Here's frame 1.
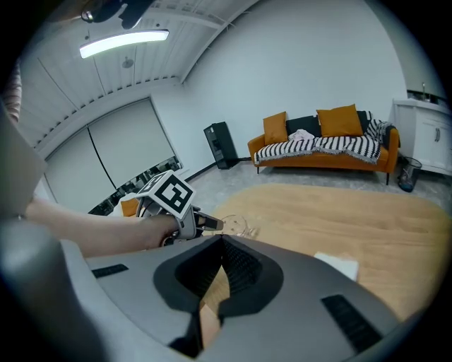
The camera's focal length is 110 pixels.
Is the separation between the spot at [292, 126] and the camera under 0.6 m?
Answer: nope
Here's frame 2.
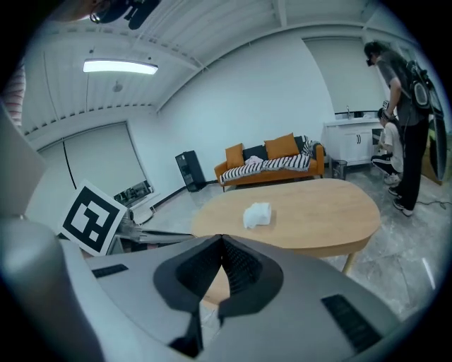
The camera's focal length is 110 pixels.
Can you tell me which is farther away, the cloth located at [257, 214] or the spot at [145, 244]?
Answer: the cloth located at [257, 214]
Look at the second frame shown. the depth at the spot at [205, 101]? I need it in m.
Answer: 2.00 m
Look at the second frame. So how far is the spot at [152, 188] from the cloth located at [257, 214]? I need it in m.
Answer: 3.02 m
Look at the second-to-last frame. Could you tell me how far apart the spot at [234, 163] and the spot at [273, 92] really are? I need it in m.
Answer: 1.63 m
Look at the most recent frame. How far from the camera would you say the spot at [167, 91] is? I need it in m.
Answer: 2.11 m
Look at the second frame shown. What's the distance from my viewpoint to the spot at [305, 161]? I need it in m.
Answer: 1.17 m
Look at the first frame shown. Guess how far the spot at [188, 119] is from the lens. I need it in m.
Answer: 2.55 m
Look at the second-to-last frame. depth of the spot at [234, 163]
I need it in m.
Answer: 2.51 m
